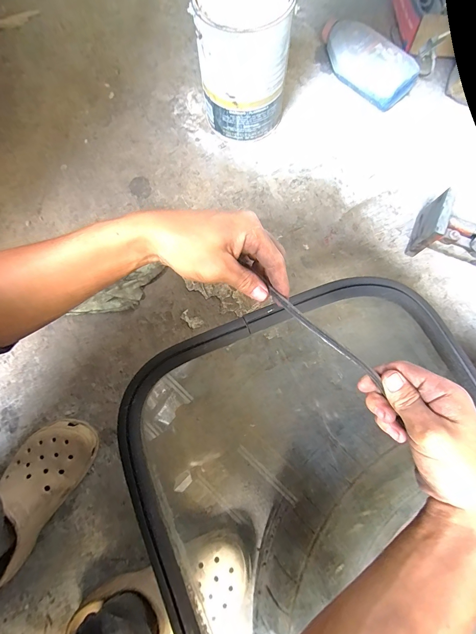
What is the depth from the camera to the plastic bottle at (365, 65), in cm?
64.9
